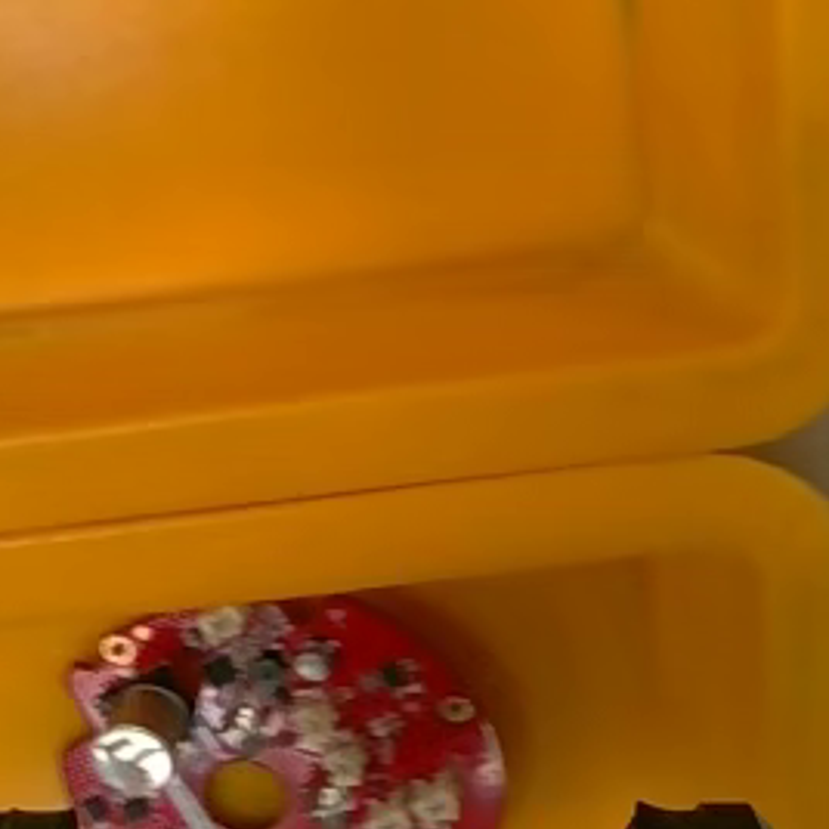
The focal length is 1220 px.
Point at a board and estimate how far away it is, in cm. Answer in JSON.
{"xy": [276, 784], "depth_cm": 25.8}
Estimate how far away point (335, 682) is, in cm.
24.4
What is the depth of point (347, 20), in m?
0.23
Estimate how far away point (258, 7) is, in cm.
22.9
